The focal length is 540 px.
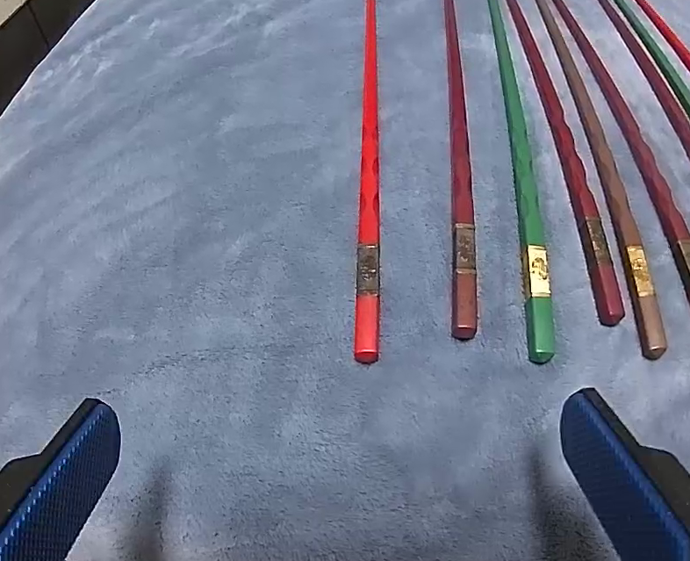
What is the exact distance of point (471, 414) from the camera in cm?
14.9

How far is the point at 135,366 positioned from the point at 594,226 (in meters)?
0.16

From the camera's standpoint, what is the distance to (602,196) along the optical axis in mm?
187

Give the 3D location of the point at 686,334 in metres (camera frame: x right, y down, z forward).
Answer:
(0.112, 0.020, 0.152)

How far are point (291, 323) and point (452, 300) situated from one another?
0.168ft

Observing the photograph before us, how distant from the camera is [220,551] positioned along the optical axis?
135 millimetres

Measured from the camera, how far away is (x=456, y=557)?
0.420 feet

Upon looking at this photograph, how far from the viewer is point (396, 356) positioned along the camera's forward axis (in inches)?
6.39

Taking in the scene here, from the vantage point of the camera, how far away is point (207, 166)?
217mm

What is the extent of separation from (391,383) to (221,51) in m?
0.20

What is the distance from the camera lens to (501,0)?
0.889 ft

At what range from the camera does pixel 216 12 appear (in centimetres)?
29.5

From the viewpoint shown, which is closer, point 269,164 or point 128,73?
point 269,164

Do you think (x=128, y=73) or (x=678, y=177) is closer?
(x=678, y=177)

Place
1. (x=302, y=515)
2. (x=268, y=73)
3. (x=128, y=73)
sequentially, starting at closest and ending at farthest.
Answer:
(x=302, y=515)
(x=268, y=73)
(x=128, y=73)

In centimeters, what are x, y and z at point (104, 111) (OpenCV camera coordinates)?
(-12.6, -8.7, 25.2)

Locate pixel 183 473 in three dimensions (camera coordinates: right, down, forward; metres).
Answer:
(-0.047, 0.058, 0.148)

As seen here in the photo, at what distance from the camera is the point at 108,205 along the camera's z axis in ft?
0.70

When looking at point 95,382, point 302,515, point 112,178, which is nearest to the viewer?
point 302,515

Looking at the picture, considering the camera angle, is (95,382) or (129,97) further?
(129,97)

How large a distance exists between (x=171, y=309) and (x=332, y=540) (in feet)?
0.31

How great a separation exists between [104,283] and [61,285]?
0.066 ft

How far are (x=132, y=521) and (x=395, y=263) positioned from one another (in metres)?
0.12
